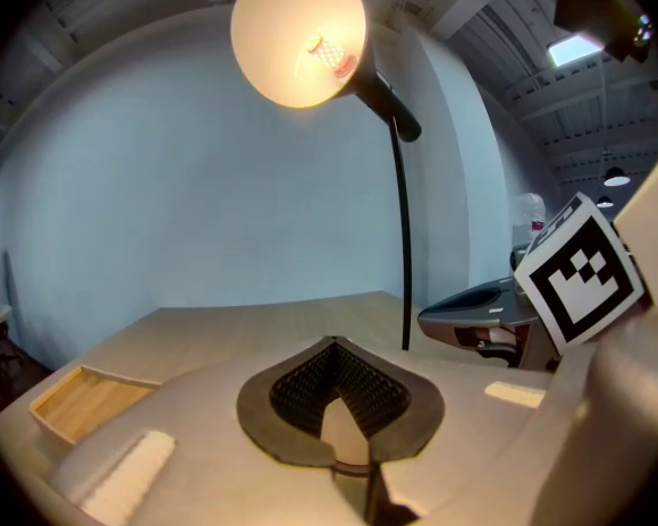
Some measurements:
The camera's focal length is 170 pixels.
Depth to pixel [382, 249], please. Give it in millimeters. Pixel [382, 249] sits about 773 millimeters away.
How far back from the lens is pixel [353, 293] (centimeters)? Depth: 75.6 centimeters.
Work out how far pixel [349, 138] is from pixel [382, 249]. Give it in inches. Around 21.9 inches, point to point.
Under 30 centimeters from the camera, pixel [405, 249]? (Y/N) Y
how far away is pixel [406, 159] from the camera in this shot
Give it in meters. 0.788 meters.
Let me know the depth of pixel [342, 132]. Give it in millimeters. Estimated at 677 millimeters.
